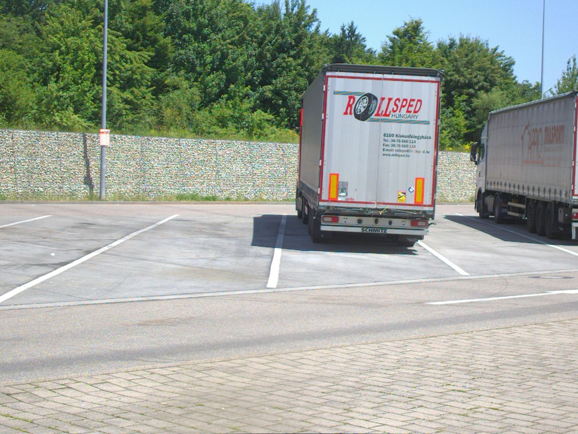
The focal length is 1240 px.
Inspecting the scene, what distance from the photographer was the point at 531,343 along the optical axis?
11301 millimetres

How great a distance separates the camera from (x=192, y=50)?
56219 mm

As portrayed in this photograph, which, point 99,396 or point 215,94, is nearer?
point 99,396

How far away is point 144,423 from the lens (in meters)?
7.31

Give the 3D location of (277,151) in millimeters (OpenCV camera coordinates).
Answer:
(-496, -2910, 55376)

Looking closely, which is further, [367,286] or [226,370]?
[367,286]

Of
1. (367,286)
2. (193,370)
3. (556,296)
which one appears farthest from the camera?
(367,286)

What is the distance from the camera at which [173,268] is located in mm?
21433

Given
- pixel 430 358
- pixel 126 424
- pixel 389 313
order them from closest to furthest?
pixel 126 424, pixel 430 358, pixel 389 313

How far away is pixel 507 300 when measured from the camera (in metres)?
17.3

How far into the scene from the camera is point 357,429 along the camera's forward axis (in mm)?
7275

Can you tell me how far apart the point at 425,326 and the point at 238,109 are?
43.5 m

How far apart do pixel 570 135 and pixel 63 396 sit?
27152 millimetres

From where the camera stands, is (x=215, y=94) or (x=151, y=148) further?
(x=215, y=94)

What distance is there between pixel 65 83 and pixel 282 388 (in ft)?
141

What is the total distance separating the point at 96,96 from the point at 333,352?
42.7 m

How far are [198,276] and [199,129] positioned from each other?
35939 millimetres

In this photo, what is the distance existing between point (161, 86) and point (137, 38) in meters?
3.50

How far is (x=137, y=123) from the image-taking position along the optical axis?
52.0m

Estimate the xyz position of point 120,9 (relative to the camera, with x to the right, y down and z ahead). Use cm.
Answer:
(-751, -920, 5540)

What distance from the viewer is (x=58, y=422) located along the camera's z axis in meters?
7.20

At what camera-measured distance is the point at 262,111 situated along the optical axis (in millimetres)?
59041

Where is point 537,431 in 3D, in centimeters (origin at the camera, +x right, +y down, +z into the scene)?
(148, 127, 735)
